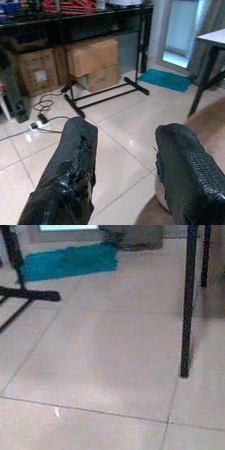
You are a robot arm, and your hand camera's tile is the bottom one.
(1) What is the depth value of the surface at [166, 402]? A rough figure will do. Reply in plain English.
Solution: As far as I can tell, the surface at [166, 402] is 45 inches from the camera.
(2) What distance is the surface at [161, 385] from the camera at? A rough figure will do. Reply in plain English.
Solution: The camera sees the surface at [161, 385] at a depth of 47 inches.
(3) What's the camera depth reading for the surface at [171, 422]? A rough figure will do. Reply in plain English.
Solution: The distance from the camera to the surface at [171, 422] is 43 inches.
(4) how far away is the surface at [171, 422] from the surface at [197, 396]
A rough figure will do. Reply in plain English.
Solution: Straight-line distance, the surface at [197, 396] to the surface at [171, 422]: 5 inches.
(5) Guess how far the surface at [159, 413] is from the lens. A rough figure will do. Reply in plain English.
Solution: The surface at [159, 413] is at a depth of 44 inches.
